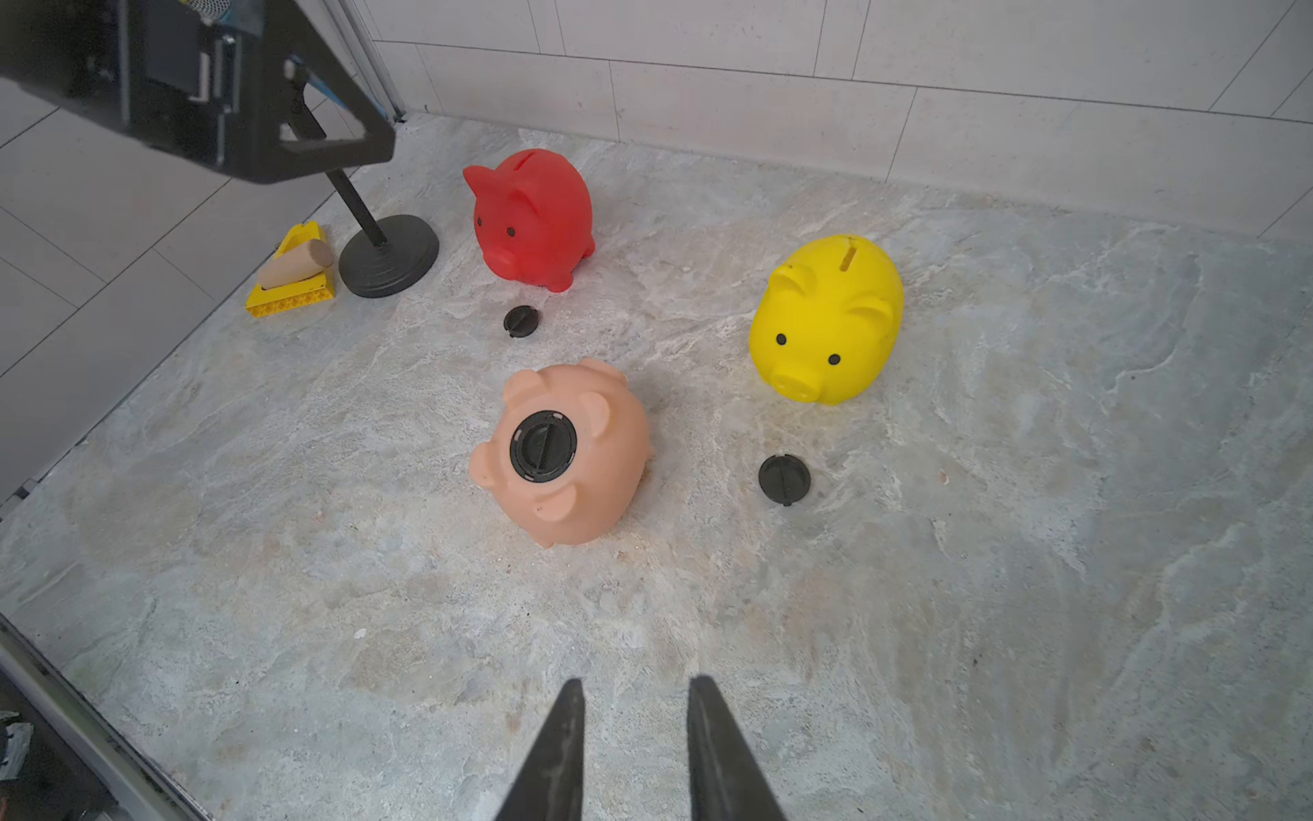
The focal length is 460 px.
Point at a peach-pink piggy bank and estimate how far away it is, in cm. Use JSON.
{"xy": [558, 466], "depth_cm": 28.2}
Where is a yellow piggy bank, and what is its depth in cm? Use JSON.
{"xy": [827, 320], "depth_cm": 30.1}
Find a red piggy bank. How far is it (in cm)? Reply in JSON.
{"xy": [531, 195], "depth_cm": 40.0}
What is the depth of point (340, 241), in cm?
58.6
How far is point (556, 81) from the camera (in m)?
0.577
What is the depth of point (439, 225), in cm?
56.9
